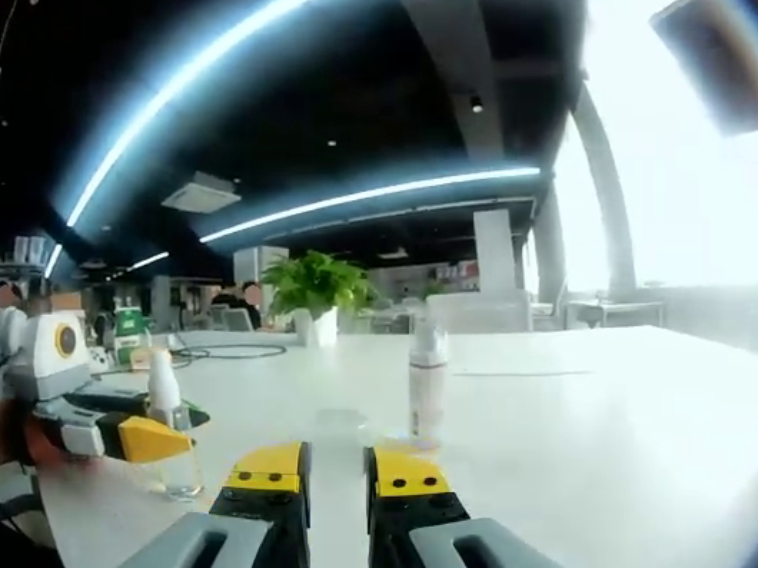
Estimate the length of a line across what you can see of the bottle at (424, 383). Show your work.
True size ≈ 3.2 cm
Endpoints: (409, 383), (445, 383)
Apparent size = 445 - 409 = 36 px
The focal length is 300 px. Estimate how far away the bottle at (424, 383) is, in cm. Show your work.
Depth = focal length · true size / apparent size = 300 · 3.2 / 36 = 26.7 cm
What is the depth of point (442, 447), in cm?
25.0
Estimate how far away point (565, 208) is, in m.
2.945
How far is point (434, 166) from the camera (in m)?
3.487
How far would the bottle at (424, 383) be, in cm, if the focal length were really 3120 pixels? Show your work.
Depth = focal length · true size / apparent size = 3120 · 3.2 / 36 = 277.3 cm
